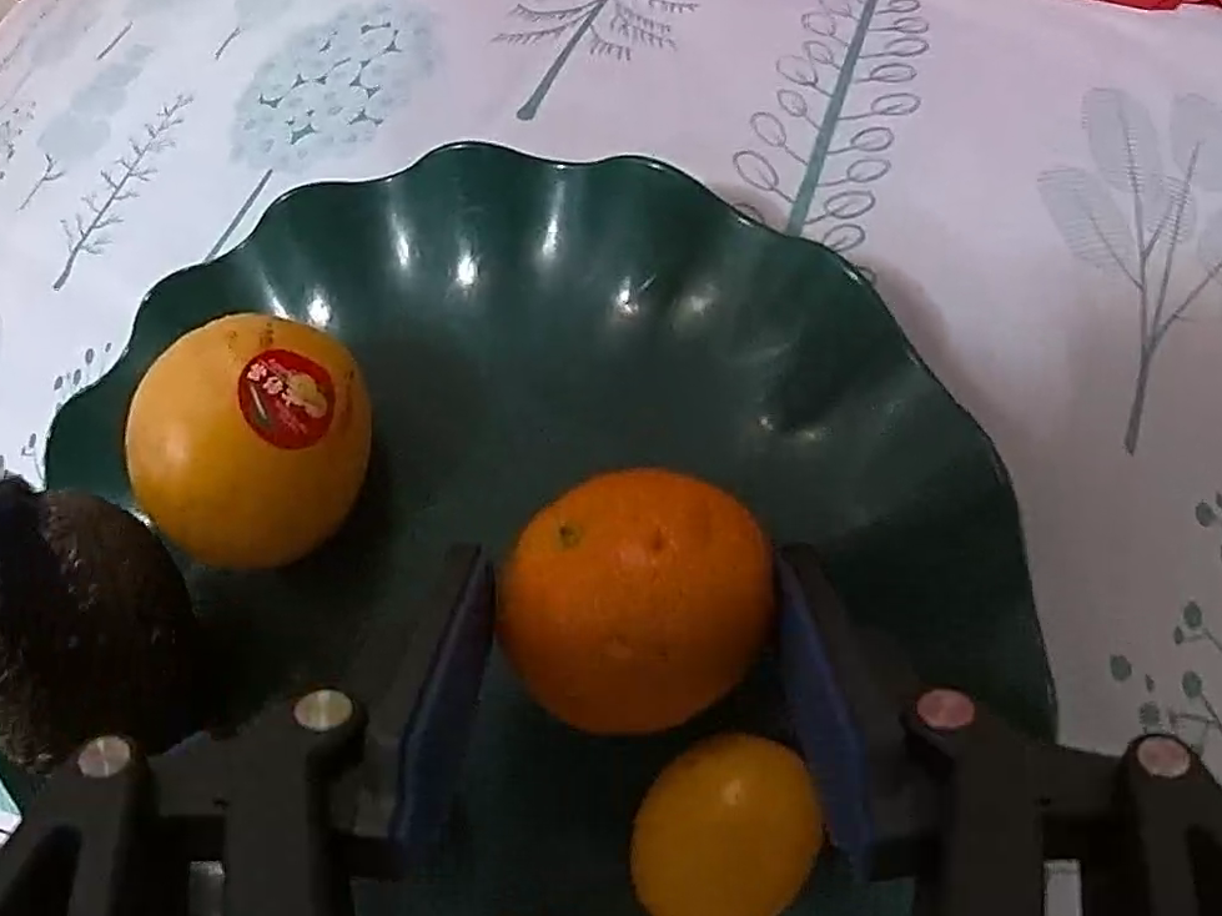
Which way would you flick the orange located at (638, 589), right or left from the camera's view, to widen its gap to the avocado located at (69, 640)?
right
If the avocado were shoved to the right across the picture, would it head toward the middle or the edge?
the middle
